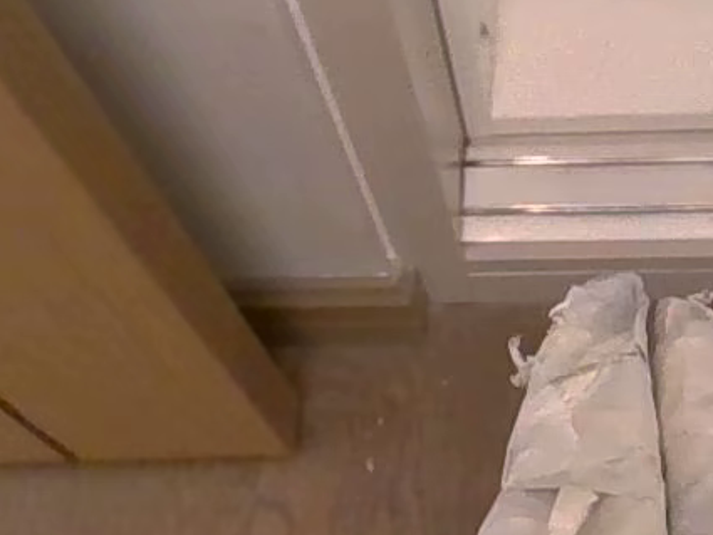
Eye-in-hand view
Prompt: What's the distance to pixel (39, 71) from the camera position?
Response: Approximately 18.4 inches.

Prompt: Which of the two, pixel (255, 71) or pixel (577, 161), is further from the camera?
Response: pixel (577, 161)

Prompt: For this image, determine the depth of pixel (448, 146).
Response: Pixel (448, 146) sits about 29.5 inches away.

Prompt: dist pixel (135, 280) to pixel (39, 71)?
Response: Close to 5.2 inches.

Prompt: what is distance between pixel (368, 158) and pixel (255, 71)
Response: Roughly 4.0 inches.

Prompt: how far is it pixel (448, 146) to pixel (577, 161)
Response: I get 4.3 inches.

